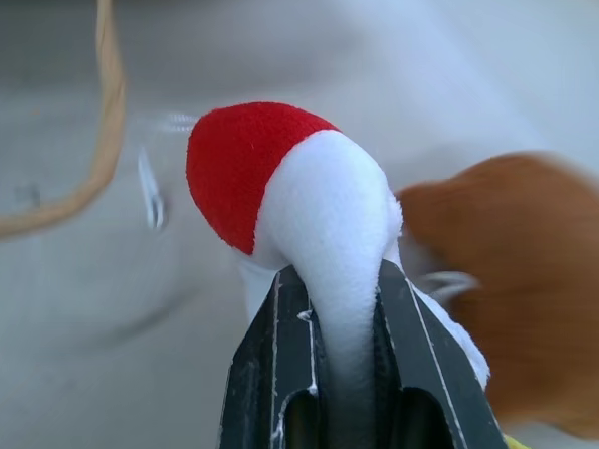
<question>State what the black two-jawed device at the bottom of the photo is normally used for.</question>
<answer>Gripping and picking up objects</answer>
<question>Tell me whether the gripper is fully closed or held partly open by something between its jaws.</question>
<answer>Partly open, around an object</answer>
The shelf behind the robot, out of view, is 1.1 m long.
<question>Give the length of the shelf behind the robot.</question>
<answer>1.1 m</answer>
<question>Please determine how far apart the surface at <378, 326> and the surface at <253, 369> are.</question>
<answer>roughly 21 millimeters</answer>
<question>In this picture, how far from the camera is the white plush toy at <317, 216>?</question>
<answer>roughly 74 millimeters</answer>
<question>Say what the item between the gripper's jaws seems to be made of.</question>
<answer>Soft plush fabric</answer>
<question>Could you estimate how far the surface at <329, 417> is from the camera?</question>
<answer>roughly 63 millimeters</answer>
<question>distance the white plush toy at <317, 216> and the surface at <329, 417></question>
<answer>roughly 34 millimeters</answer>
